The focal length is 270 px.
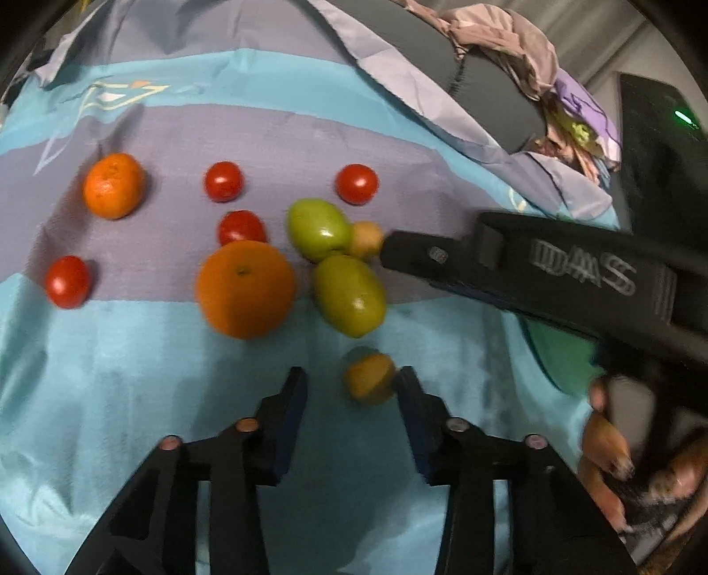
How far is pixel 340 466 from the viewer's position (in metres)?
0.113

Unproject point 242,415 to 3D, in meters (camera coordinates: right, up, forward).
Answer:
(-0.051, -0.052, 0.110)

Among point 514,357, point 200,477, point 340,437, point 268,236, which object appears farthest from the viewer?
point 514,357

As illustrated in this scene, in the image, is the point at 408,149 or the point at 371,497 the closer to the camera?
the point at 371,497

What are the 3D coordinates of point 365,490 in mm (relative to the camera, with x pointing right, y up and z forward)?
(7, -92, 111)

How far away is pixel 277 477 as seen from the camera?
0.066 meters

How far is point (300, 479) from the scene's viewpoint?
10.3cm

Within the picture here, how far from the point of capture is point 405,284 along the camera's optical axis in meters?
0.178

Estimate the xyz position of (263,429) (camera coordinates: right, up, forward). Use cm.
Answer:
(-2.9, -4.1, 7.8)

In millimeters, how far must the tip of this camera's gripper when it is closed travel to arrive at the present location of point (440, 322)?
71

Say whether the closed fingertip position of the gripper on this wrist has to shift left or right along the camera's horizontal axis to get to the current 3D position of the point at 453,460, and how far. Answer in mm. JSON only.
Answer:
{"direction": "right", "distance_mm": 31}

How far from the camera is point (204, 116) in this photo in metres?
0.155

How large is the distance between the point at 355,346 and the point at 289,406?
66 mm

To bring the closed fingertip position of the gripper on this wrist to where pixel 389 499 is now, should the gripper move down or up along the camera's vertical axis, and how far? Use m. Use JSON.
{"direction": "down", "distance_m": 0.066}

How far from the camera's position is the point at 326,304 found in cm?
13.4

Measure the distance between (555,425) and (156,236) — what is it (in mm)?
343

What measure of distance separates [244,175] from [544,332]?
27.3 centimetres

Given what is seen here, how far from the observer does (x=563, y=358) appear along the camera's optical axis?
0.179 metres

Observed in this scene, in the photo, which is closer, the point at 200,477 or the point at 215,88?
the point at 200,477

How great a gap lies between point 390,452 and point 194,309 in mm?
125

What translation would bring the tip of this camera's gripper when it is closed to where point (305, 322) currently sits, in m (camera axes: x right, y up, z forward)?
(-0.025, 0.024, 0.014)

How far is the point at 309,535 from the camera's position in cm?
9.2

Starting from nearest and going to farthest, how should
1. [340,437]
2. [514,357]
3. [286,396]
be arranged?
[286,396] → [340,437] → [514,357]

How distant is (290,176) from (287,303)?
119 mm

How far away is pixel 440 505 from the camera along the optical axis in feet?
0.390

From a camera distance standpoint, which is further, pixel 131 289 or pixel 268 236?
pixel 268 236

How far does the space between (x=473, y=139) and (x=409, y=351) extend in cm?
40.3
